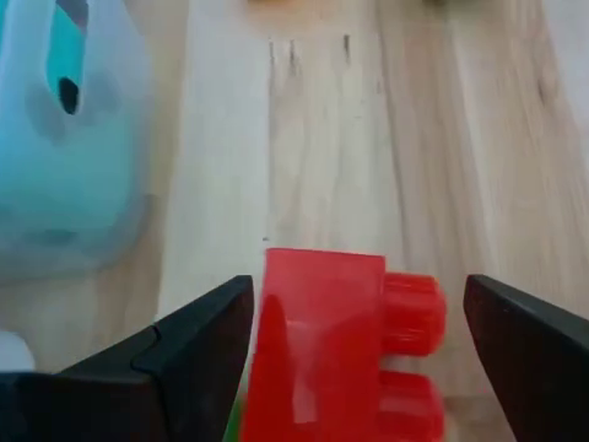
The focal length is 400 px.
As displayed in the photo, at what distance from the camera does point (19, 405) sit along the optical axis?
3.7cm

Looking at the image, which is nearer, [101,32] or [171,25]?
[101,32]

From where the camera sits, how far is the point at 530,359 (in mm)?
74

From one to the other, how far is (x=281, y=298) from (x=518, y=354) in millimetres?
66

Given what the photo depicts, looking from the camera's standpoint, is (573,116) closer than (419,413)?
No

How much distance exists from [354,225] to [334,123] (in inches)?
1.89

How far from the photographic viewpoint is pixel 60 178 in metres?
0.127

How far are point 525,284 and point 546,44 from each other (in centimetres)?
11.2

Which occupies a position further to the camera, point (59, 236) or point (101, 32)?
point (101, 32)

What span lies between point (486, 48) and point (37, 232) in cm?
19.4

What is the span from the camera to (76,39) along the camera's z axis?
5.68 inches

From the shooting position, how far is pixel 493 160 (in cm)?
15.8

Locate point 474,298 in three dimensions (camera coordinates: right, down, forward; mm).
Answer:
(46, 20, 98)

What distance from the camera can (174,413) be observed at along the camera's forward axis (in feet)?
0.212

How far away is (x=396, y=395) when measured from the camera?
11.6 centimetres

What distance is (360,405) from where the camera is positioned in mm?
110

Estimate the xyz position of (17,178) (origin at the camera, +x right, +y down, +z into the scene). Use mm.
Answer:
(-73, -11, 111)

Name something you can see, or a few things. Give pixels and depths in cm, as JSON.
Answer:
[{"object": "red brick", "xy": [339, 350], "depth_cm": 11.4}]
